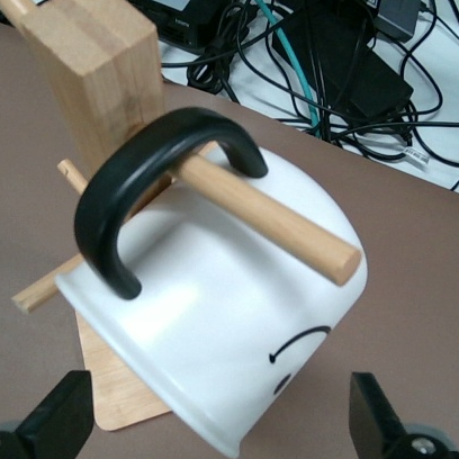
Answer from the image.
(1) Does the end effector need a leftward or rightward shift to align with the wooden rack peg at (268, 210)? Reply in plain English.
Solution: The wooden rack peg at (268, 210) lies to the gripper's right.
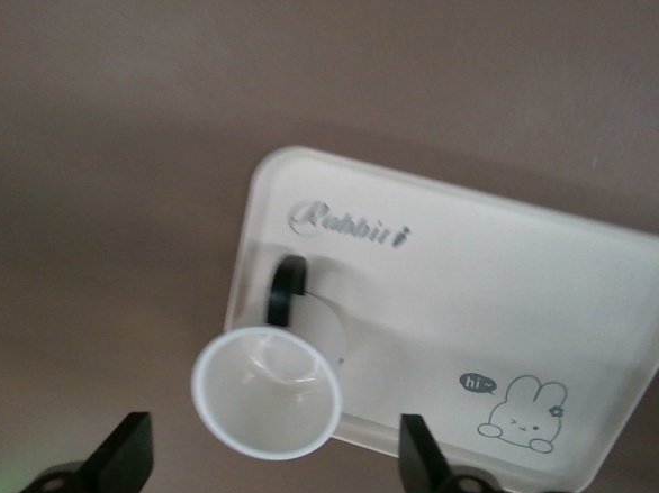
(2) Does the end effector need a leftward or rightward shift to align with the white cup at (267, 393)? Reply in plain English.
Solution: The white cup at (267, 393) lies to the gripper's left.
